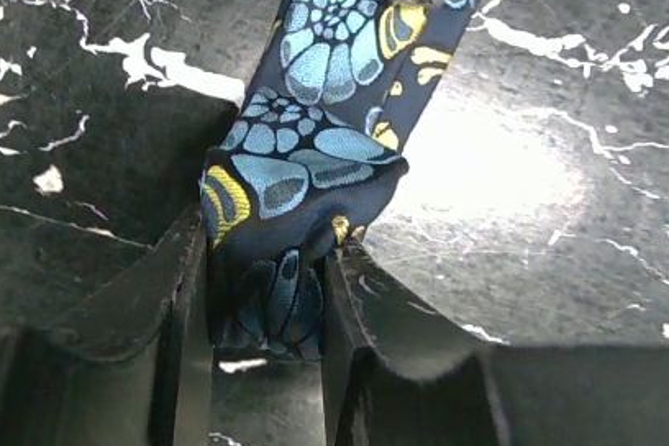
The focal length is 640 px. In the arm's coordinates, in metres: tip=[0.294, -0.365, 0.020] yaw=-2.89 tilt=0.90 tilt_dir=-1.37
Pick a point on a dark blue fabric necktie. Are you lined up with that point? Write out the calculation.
Dark blue fabric necktie: pixel (309, 166)
Going straight down, the gripper lands at: (272, 226)
Error right in the image ~ 0.004 m
Error up in the image ~ 0.013 m
Image right, in the arm's axes = (cos(yaw), sin(yaw)) = (cos(-2.89), sin(-2.89)) = (-0.969, -0.249)
Image up, in the arm's axes = (-sin(yaw), cos(yaw)) = (0.249, -0.969)
Move = error right * image right + error up * image up = 0.004 * (-0.969, -0.249) + 0.013 * (0.249, -0.969) = (-0.001, -0.014) m
New position = tip + move = (0.294, -0.365) + (-0.001, -0.014) = (0.293, -0.379) m
Length of the move = sqrt((-0.001)**2 + (-0.014)**2) = 0.014 m
Lined up (within 0.02 m)? 0.014 < 0.02, so yes
